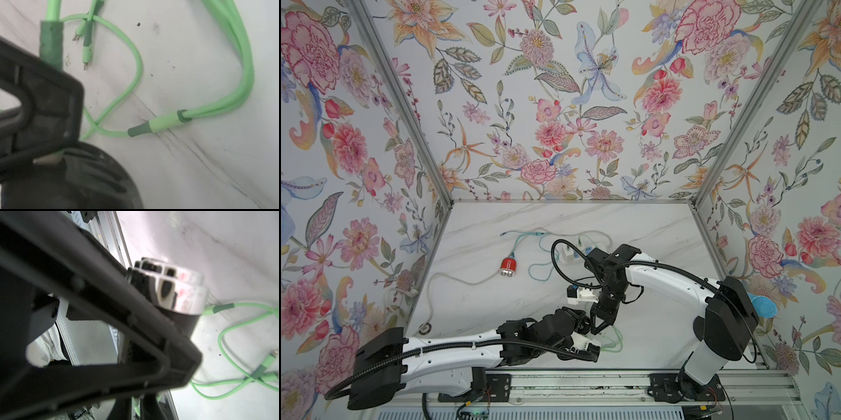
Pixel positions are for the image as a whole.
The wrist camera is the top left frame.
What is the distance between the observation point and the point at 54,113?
0.066m

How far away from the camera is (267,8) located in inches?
6.41

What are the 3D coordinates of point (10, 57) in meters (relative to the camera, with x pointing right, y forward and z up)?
(-0.029, 0.057, 0.010)

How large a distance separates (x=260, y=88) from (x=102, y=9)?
0.373ft

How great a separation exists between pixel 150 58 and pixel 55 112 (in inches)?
5.41

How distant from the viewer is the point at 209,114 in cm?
18.3

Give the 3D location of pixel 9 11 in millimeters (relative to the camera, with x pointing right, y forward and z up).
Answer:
(-143, 276, 97)

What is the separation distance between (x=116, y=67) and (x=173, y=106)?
49mm

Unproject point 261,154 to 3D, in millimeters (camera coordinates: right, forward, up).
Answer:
(58, 174, -23)

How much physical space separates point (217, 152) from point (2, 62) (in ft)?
0.487

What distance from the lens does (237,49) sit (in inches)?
6.75

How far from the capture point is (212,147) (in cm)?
18.5

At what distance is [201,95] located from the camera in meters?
0.184

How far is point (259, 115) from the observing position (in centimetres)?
17.2

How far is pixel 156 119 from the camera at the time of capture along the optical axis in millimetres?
200

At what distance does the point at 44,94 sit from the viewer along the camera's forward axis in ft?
0.209
